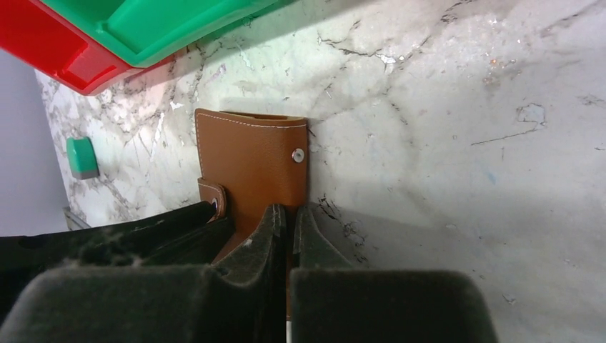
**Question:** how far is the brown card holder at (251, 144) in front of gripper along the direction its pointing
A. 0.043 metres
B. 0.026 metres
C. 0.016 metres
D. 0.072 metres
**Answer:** B

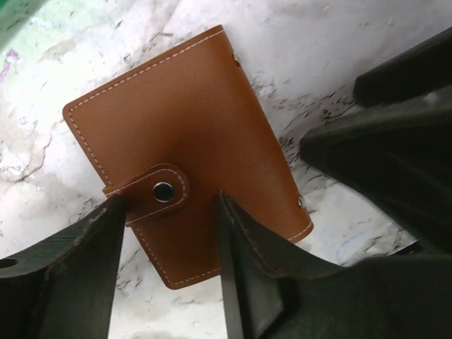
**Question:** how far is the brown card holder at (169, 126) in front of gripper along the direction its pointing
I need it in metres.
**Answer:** 0.023 metres.

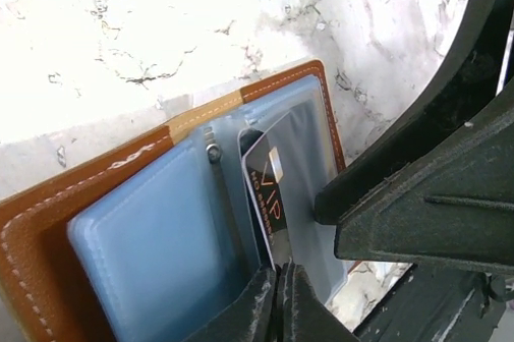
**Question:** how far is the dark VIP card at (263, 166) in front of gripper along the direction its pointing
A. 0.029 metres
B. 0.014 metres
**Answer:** A

